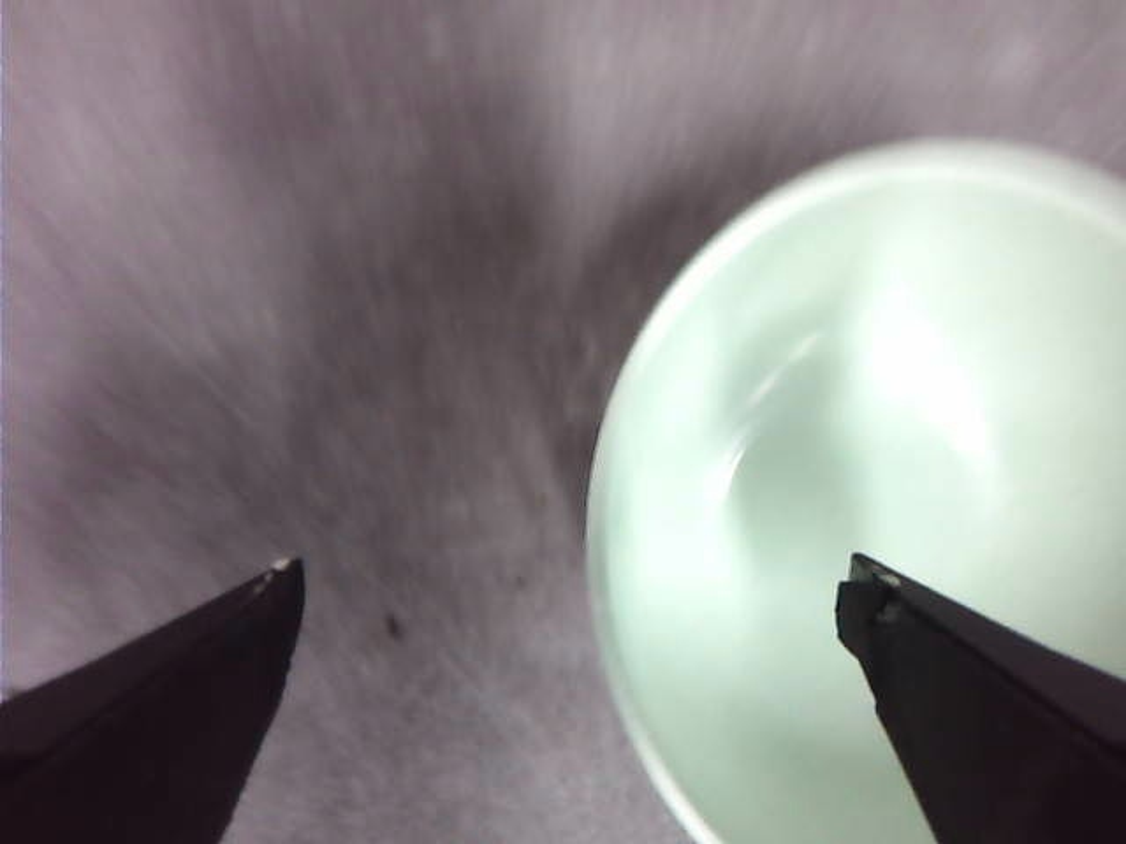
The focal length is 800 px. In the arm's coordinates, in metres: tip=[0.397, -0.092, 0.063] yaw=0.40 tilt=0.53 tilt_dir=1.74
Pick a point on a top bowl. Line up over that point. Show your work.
Top bowl: pixel (882, 370)
Going straight down, the gripper lands at: (546, 574)
Gap right in the picture ≈ 0.079 m
Gap up in the picture ≈ 0.047 m
Picture right, in the arm's axes = (cos(yaw), sin(yaw)) = (cos(0.40), sin(0.40)) = (0.921, 0.389)
Picture up, in the arm's axes = (-sin(yaw), cos(yaw)) = (-0.389, 0.921)
Move = gap right × picture right + gap up × picture up = 0.079 × (0.921, 0.389) + 0.047 × (-0.389, 0.921) = (0.054, 0.074) m
Target = tip + move = (0.397, -0.092) + (0.054, 0.074) = (0.451, -0.018) m
Length of the move = √(0.054² + 0.074²) = 0.092 m
Already lined up (within 0.02 m)? 0.092 ≥ 0.02, so no
